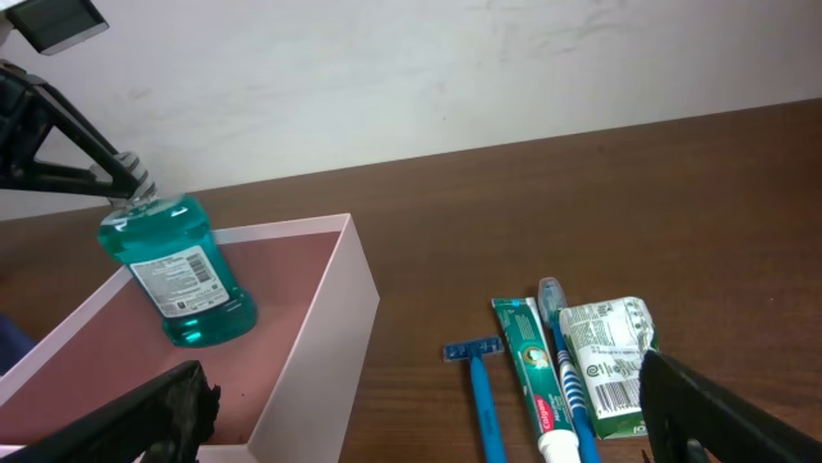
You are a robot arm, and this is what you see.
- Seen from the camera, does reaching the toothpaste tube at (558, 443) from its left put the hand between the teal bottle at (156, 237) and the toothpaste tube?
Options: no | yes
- yes
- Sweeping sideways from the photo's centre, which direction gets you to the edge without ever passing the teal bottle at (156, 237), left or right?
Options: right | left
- right
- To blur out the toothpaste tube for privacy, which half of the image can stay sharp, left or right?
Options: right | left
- left
